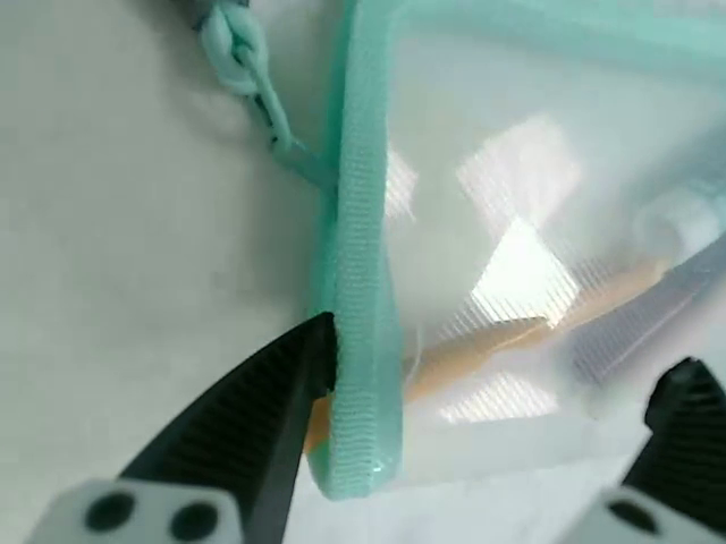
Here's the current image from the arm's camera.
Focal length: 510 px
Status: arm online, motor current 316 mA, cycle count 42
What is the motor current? 316 mA
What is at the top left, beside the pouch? It is a teal zip pull made of linked loops.
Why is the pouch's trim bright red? It isn't red; it's teal green.
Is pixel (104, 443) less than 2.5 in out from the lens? No
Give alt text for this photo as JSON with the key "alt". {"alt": "Black gripper fingers beside a clear zip pouch with teal trim on a pale surface"}
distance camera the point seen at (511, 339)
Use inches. 7.7 in
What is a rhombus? A rhombus is a four-sided flat shape whose sides are all equal in length.
